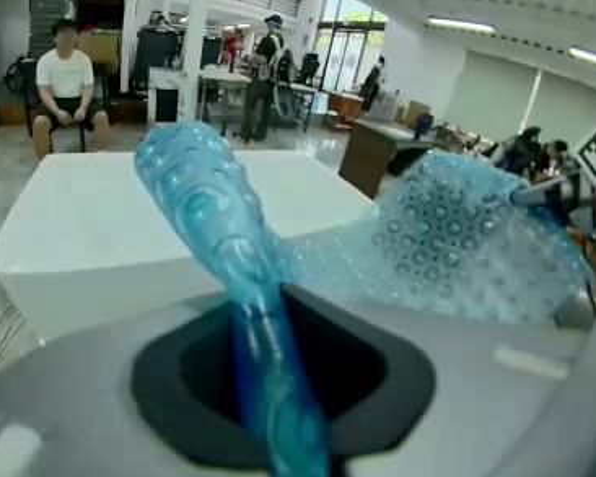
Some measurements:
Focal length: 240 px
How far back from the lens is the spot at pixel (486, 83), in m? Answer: It's about 4.032 meters away.
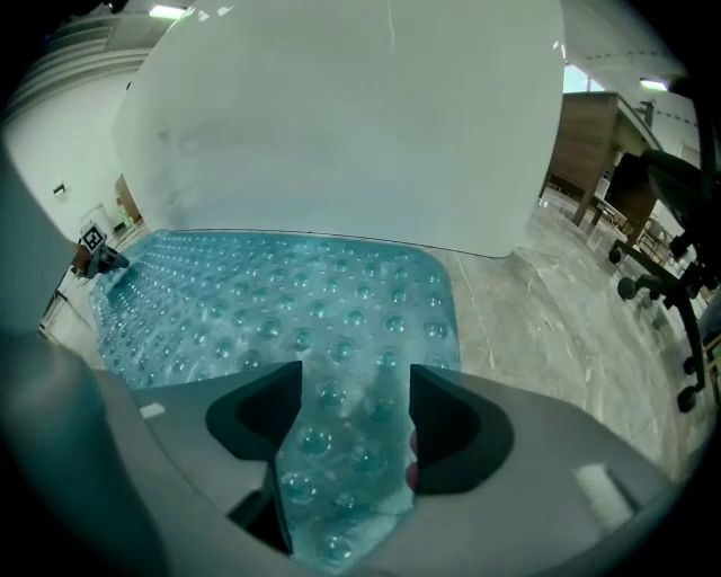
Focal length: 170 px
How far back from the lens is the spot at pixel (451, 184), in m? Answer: It's about 0.225 meters away.
